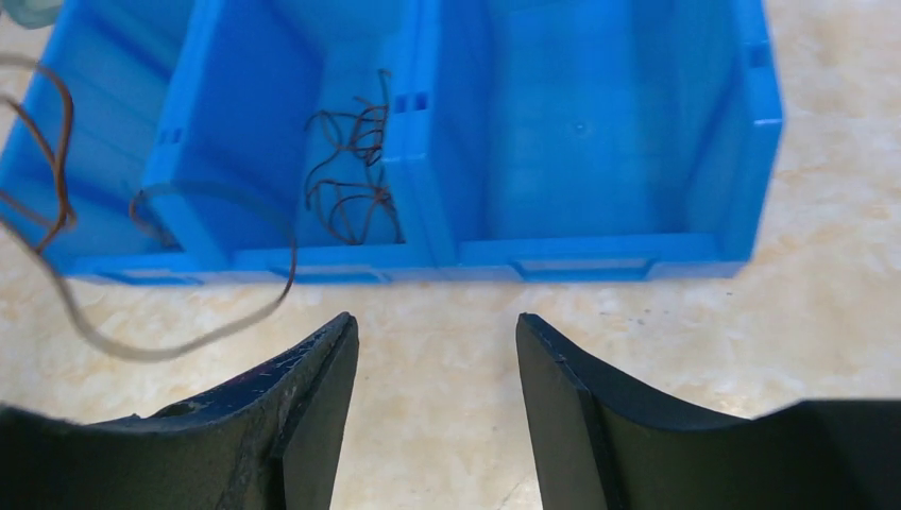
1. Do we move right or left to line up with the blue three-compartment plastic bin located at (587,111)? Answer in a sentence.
Relative to my fingers, the blue three-compartment plastic bin located at (587,111) is on my right.
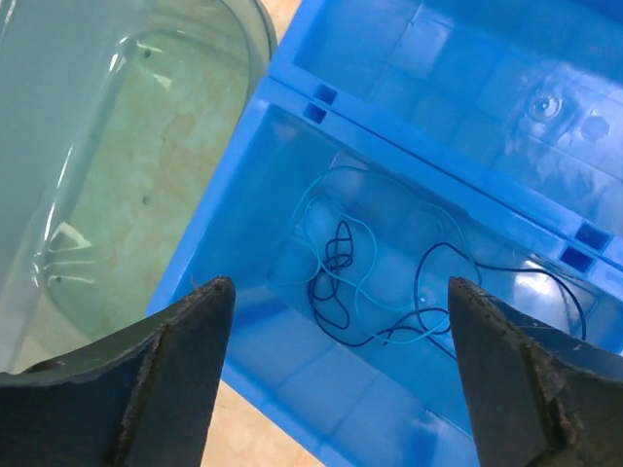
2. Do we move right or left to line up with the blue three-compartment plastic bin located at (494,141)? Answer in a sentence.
Relative to my fingers, the blue three-compartment plastic bin located at (494,141) is on my right.
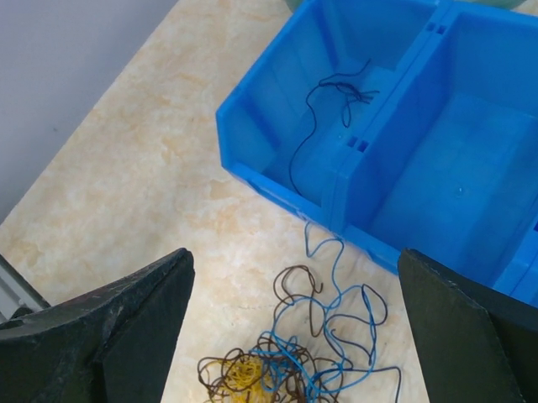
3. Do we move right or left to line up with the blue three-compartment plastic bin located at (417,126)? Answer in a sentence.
Relative to my fingers, the blue three-compartment plastic bin located at (417,126) is on my right.
